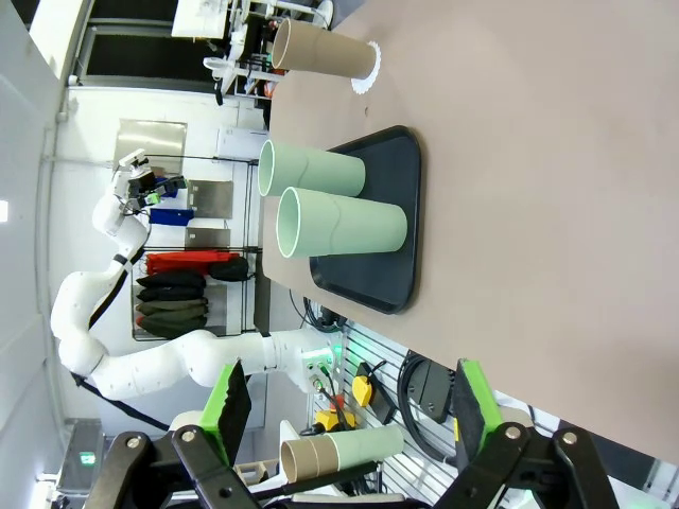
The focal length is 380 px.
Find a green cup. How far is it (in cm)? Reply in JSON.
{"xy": [316, 223], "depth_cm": 43.9}
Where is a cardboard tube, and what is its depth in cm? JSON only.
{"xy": [305, 47], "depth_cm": 51.1}
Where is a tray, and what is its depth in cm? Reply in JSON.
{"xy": [378, 280], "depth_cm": 57.4}
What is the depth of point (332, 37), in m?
0.533
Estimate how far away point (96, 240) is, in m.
3.621
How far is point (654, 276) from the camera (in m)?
0.224
